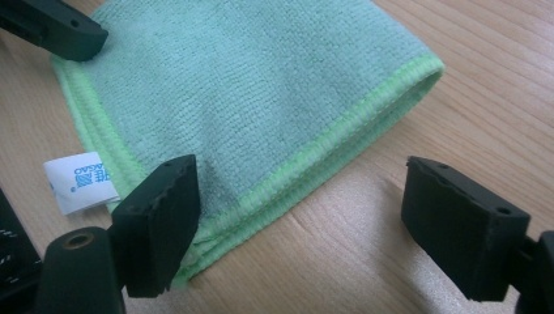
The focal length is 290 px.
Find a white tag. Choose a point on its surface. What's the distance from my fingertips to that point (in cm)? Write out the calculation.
Where the fingertips would meet: pixel (299, 173), depth ≈ 11.2 cm
White tag: pixel (84, 190), depth ≈ 10.3 cm
Ahead = object depth - fingertip depth = 10.3 - 11.2 = -0.9 cm
Right of the fingertips ≈ -7.9 cm
Down from the fingertips ≈ 0.6 cm
Straight-line distance = sqrt(ahead^2 + right^2 + down^2) = sqrt((-0.9)^2 + (-7.9)^2 + 0.6^2) = 8.0 cm
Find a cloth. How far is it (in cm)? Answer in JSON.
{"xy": [261, 85], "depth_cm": 10.5}
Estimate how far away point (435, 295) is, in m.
0.09
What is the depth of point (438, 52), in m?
0.13
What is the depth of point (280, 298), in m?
0.09
